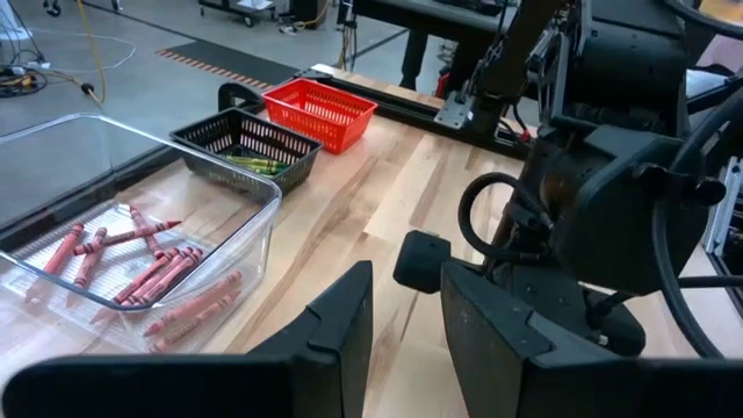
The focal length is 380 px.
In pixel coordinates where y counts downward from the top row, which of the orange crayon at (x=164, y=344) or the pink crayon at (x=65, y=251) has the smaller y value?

the pink crayon

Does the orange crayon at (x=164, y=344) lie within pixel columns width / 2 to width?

no

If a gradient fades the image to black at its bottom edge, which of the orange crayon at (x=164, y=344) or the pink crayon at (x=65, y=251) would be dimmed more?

the orange crayon

